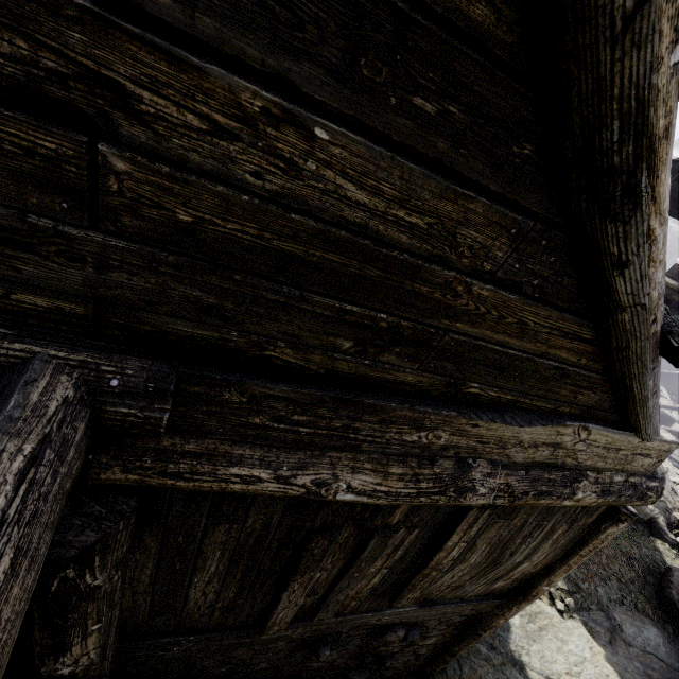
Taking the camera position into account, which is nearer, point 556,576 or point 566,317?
point 566,317

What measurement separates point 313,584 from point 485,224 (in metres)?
3.18

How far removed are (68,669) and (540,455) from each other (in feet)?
11.3

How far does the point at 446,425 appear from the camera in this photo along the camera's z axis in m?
2.08

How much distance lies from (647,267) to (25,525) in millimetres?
2439

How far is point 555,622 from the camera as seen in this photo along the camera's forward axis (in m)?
7.67

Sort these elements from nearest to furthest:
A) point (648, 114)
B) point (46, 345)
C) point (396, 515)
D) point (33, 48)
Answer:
1. point (33, 48)
2. point (648, 114)
3. point (46, 345)
4. point (396, 515)

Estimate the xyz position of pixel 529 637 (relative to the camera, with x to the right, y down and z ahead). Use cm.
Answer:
(400, 625, 712)

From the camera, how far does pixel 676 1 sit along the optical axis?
2.71 ft

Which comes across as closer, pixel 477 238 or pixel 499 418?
pixel 477 238

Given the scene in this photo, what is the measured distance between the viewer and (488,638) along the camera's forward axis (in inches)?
265

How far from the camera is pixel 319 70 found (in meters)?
0.92

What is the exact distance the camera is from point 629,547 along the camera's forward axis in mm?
10266

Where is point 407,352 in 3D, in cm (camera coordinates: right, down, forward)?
(35, 7, 175)

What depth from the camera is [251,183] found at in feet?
3.57

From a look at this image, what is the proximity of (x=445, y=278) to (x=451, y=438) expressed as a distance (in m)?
1.17

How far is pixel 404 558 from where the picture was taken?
3.00 meters

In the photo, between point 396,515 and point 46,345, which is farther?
point 396,515

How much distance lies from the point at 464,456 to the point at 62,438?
2.16m

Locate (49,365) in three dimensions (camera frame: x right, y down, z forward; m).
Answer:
(-1.12, 0.10, 1.31)

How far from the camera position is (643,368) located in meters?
1.99

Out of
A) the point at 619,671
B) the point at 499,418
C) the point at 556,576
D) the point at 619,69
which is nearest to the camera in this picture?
the point at 619,69

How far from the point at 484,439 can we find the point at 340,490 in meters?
0.99
